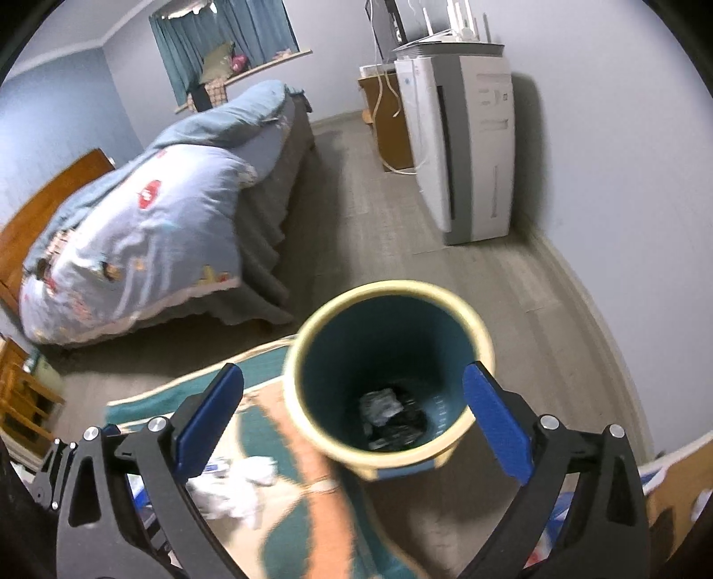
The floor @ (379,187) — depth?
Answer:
Close to 1.17 m.
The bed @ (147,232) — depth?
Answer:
Close to 0.44 m.
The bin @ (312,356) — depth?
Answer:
Close to 0.38 m.
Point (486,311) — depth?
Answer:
Close to 0.62 m.
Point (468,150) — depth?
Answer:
Close to 0.58 m.
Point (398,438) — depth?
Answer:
Close to 0.45 m.
